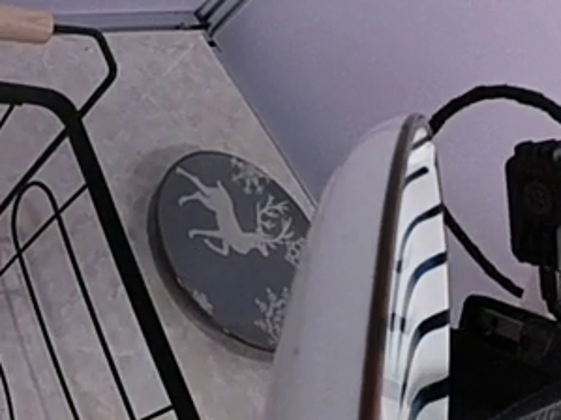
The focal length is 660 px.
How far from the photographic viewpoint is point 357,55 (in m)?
0.79

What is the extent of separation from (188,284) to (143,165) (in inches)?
5.19

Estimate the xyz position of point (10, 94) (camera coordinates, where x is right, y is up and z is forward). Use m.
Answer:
(-0.147, 0.066, 0.341)

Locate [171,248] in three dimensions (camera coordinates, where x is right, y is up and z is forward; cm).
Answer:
(-9.2, -3.2, 55.7)

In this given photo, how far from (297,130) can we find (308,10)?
0.16 m

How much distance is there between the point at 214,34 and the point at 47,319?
54.3 cm

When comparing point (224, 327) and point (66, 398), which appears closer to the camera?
point (66, 398)

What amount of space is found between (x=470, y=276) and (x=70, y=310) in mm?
487

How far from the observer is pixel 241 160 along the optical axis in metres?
0.68

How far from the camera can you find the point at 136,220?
572mm

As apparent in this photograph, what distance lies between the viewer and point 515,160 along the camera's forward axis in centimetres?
27.2

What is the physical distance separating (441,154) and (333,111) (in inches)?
5.89

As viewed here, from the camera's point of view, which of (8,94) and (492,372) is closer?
(492,372)

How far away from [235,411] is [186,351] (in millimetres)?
65

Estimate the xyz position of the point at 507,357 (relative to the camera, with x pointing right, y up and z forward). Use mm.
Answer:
(94, -59, 258)

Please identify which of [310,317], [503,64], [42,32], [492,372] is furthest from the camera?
[503,64]

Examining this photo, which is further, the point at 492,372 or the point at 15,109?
the point at 15,109

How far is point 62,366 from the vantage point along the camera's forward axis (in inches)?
17.53

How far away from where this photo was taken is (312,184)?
858 mm

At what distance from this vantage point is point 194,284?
0.56m

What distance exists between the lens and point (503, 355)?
0.851 ft

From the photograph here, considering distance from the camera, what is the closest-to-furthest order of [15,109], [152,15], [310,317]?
[310,317]
[15,109]
[152,15]

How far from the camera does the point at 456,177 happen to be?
753 millimetres
